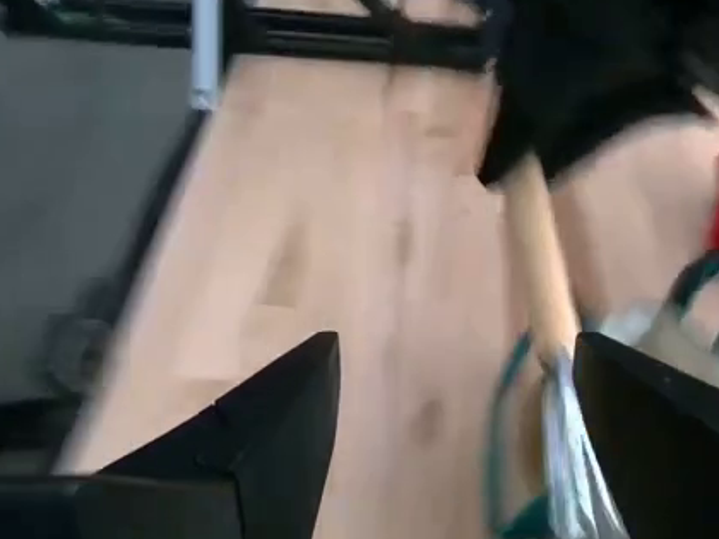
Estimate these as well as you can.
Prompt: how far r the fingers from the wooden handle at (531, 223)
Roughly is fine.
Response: 12 cm

